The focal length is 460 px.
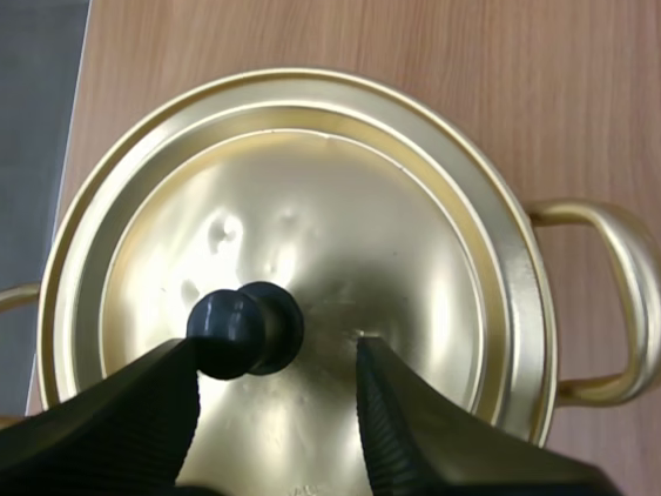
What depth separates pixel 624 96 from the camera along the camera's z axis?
0.604ft

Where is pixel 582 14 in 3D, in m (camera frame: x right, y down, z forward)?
(0.106, -0.098, 0.190)

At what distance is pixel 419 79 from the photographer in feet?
0.67

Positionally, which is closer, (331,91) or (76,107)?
(331,91)

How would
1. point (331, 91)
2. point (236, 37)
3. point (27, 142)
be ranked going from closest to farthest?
point (331, 91) < point (236, 37) < point (27, 142)

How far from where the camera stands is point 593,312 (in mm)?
182

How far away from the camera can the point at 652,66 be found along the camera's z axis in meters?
0.18

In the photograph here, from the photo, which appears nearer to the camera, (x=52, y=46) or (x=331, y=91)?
(x=331, y=91)

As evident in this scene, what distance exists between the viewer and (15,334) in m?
1.15

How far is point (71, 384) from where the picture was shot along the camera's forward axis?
15.4 centimetres

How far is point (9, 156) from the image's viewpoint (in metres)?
1.20

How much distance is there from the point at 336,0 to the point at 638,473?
0.24 meters

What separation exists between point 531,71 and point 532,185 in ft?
0.16

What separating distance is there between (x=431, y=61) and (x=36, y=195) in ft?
4.12

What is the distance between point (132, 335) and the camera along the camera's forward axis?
0.16 m

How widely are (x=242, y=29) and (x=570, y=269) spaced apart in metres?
0.19

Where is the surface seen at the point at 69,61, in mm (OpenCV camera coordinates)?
(-684, -489, 1172)
